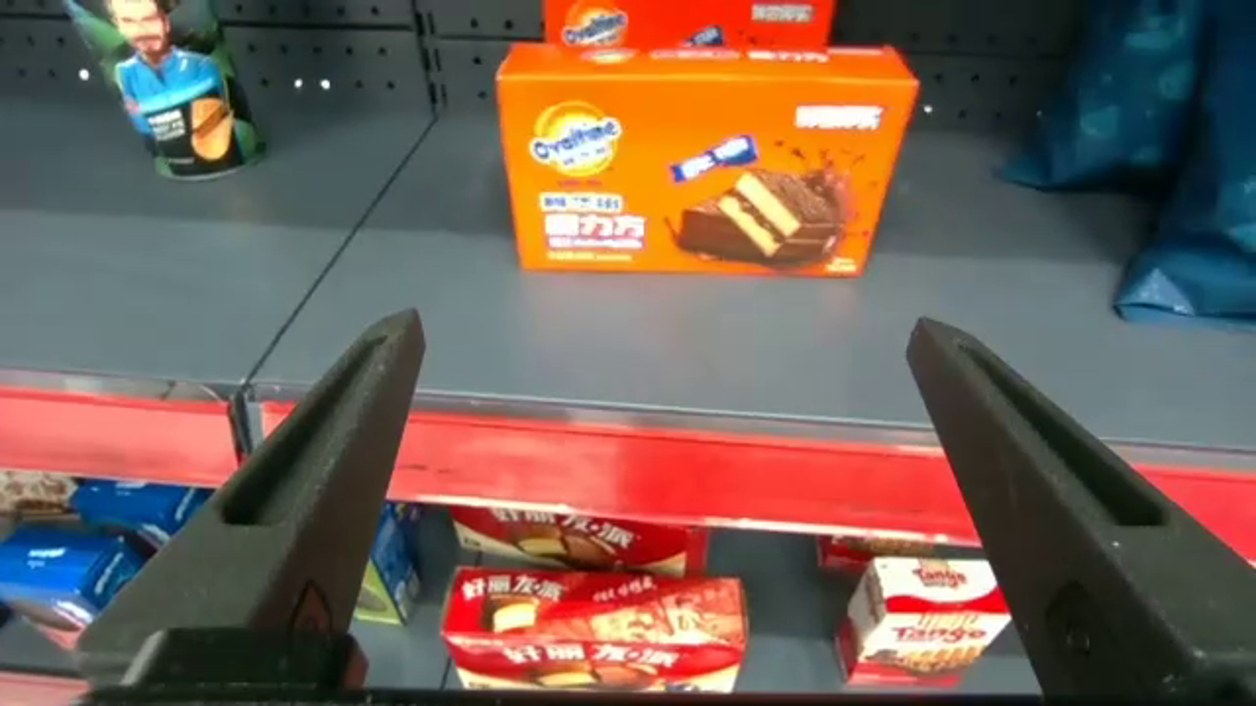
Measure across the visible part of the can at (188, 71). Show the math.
Real size ≈ 6.1 cm
Edge pixels: (121, 95), (226, 58)
Size in the image = sqrt((226 - 121)^2 + (95 - 58)^2) = 111 px
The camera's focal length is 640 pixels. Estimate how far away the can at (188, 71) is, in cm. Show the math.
Depth = focal length * real size / size in the image = 640 * 6.1 / 111 = 35.2 cm
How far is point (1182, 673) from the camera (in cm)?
6.2
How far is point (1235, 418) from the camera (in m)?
0.260
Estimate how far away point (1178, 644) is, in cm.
6.3
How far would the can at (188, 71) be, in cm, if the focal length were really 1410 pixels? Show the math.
Depth = focal length * real size / size in the image = 1410 * 6.1 / 111 = 77.5 cm
